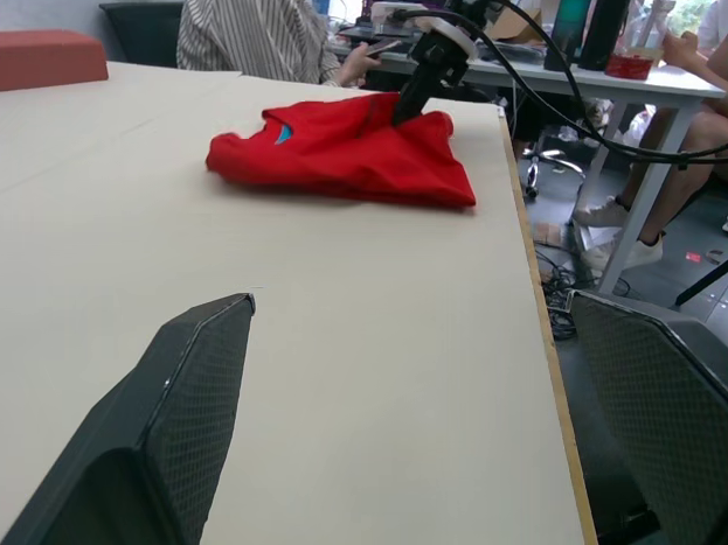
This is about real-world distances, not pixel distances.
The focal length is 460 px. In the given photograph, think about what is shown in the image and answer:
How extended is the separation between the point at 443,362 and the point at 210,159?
25.8 cm

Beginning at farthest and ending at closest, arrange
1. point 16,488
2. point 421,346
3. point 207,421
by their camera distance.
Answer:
1. point 421,346
2. point 16,488
3. point 207,421

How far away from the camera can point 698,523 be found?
0.065 metres

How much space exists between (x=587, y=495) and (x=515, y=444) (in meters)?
0.030

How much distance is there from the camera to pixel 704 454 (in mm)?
63

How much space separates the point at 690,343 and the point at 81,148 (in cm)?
48.4

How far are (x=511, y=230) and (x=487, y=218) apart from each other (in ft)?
0.069

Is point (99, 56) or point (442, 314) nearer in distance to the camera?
point (442, 314)

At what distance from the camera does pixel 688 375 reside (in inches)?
2.59

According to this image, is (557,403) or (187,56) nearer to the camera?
(557,403)

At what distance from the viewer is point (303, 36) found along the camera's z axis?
0.954m

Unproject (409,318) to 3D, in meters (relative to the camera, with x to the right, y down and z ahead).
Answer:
(0.024, 0.024, 0.243)

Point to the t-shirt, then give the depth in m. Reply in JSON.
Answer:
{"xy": [344, 149], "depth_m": 0.406}

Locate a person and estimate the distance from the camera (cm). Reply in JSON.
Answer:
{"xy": [268, 33], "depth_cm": 95.0}

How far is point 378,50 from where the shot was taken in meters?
0.966

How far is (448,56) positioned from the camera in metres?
0.424

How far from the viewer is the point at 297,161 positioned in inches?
14.26

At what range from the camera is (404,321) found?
0.241 m

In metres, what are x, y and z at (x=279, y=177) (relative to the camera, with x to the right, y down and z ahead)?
(-0.065, -0.074, 0.357)
